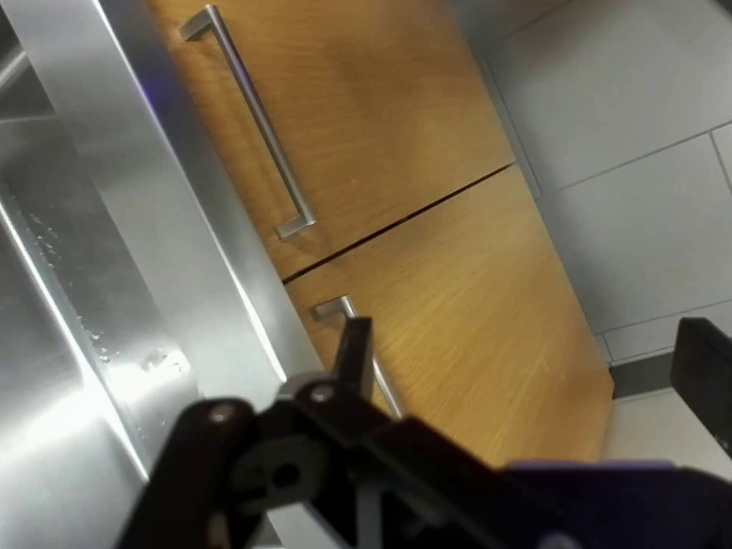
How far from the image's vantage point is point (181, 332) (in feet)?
1.280

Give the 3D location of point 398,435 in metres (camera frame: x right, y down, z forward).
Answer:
(0.006, 0.027, 0.094)

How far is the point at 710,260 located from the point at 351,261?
31.99 inches

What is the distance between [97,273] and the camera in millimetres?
852

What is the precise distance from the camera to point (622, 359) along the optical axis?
112.0 cm

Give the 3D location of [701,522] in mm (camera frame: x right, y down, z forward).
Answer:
(50, 37, 79)

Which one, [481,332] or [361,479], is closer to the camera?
[361,479]

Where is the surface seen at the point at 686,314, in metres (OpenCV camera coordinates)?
(0.622, 0.078, 1.035)

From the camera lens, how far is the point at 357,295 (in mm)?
491

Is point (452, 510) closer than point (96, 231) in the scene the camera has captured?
Yes

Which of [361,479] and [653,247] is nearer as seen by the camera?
[361,479]

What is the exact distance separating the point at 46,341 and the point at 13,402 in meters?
0.101

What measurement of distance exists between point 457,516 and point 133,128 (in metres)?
0.341

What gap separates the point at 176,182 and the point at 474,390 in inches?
15.52

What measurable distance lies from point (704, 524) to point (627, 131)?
41.46 inches

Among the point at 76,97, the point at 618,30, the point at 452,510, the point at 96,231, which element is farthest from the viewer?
the point at 618,30

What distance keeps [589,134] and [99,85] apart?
89.9cm

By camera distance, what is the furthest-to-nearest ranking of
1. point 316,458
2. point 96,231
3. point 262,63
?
1. point 96,231
2. point 262,63
3. point 316,458

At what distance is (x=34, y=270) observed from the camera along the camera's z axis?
0.936 metres

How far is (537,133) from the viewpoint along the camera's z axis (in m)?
1.071

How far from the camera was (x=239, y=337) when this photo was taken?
1.198ft

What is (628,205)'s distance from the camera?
1.027m

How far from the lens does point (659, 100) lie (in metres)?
0.950
